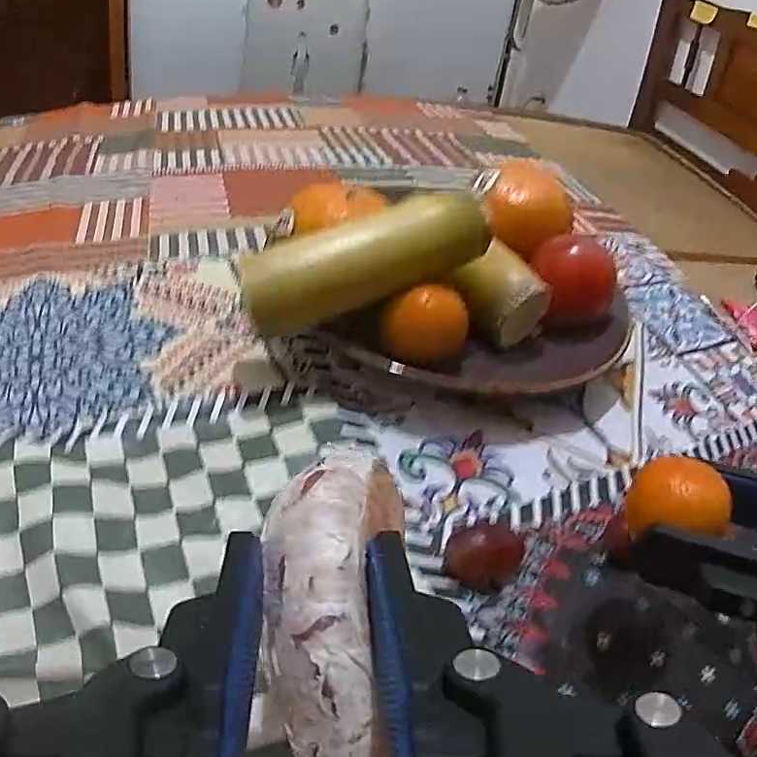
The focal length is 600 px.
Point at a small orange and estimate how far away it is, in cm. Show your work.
Position in the image: (422, 328)
Edge pixels: (379, 337), (468, 311)
Apparent size = √((468 - 379)² + (337 - 311)²) = 93 px
Physical size ≈ 3.9 cm
Depth = focal length × physical size / apparent size = 600 × 3.9 / 93 = 25.2 cm
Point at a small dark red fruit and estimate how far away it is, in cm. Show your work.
Position in the image: (481, 555)
Edge pixels: (472, 587), (494, 523)
Apparent size = √((494 - 472)² + (587 - 523)²) = 68 px
Physical size ≈ 2.2 cm
Depth = focal length × physical size / apparent size = 600 × 2.2 / 68 = 19.4 cm
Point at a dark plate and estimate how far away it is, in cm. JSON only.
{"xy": [551, 363], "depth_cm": 26.5}
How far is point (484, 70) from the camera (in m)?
2.04
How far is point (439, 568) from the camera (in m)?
0.20
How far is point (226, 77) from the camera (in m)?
1.89
